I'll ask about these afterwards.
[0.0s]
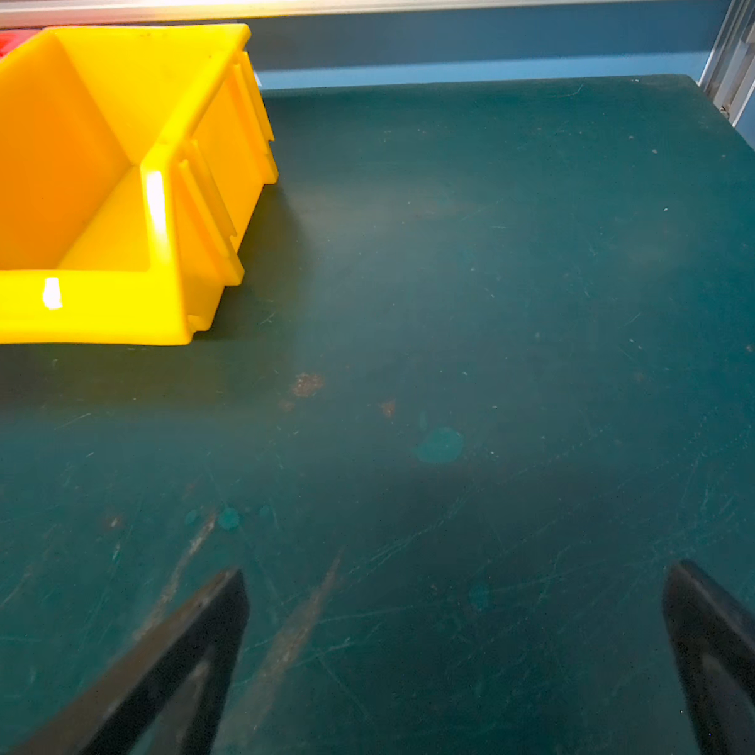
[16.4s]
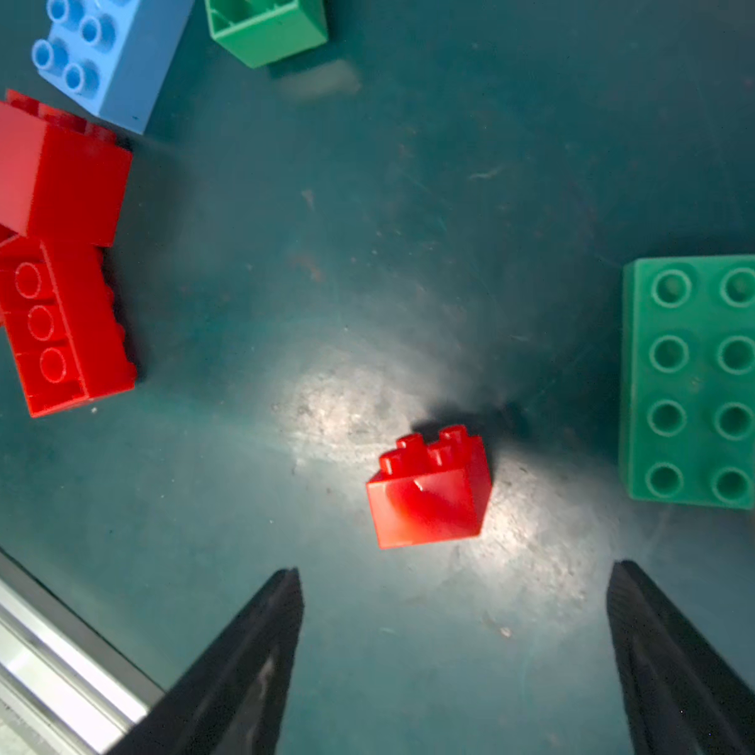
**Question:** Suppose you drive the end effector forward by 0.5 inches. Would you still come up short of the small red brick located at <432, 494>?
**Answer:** yes

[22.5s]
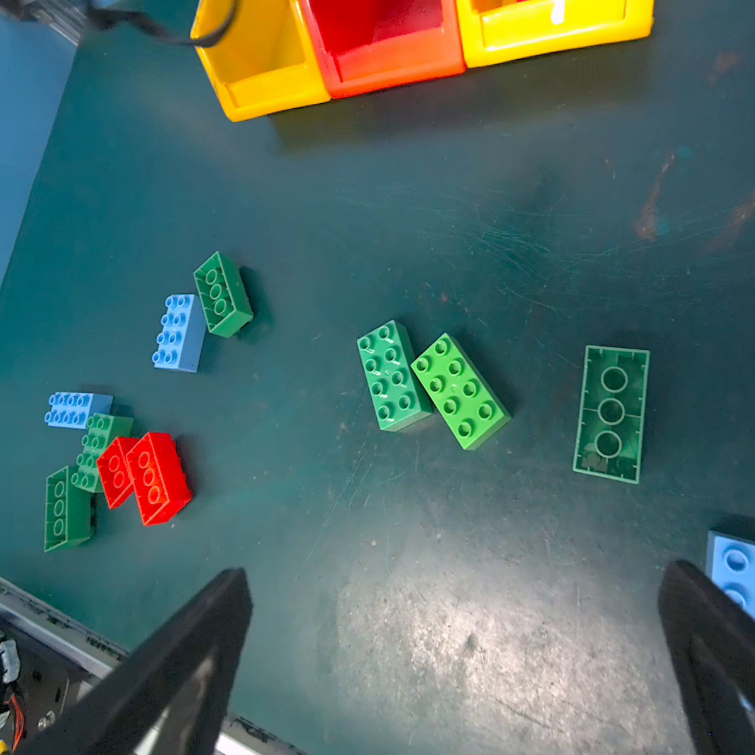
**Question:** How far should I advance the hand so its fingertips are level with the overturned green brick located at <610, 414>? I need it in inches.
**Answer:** 5 inches

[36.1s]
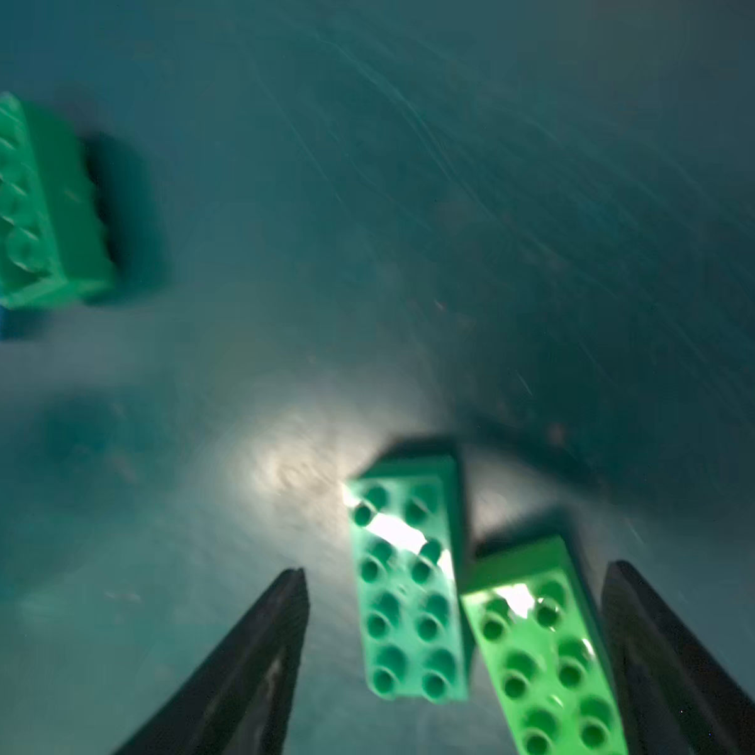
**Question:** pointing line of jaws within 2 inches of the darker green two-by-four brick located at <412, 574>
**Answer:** yes

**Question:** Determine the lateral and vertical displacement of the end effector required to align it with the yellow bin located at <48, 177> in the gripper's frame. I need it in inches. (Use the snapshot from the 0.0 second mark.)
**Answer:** left by 8 inches, up by 2 inches

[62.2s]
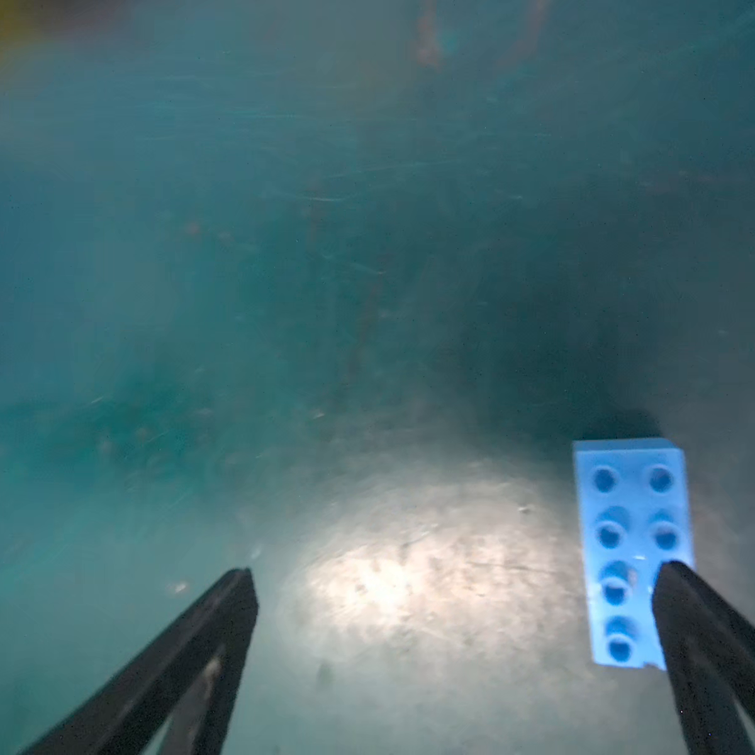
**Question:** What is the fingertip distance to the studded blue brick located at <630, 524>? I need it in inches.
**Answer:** 3 inches

